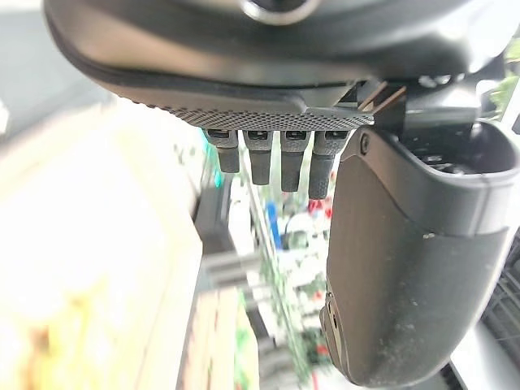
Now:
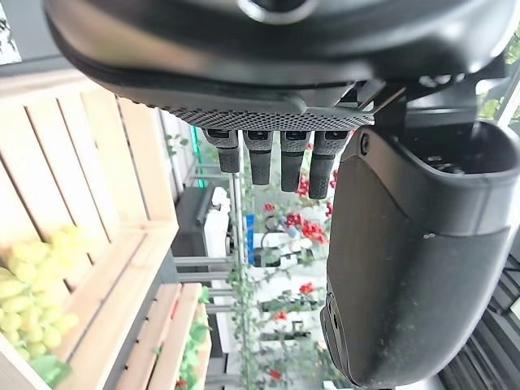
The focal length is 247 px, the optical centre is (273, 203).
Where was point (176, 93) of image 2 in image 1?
on the gripper
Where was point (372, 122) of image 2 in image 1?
on the gripper
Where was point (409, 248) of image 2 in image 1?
on the gripper
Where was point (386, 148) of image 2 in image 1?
on the gripper
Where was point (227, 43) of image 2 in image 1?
on the gripper
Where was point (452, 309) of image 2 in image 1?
on the gripper
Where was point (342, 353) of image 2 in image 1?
on the gripper
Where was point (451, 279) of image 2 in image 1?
on the gripper
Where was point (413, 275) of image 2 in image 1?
on the gripper
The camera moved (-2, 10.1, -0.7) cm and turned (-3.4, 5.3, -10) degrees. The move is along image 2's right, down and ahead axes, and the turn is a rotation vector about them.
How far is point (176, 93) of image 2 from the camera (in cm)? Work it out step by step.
Same point in image 1: it moves with the camera, so can't triangulate
Depth ≈ 5.9 cm
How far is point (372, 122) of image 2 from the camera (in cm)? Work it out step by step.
Same point in image 1: it moves with the camera, so can't triangulate
Depth ≈ 7.3 cm
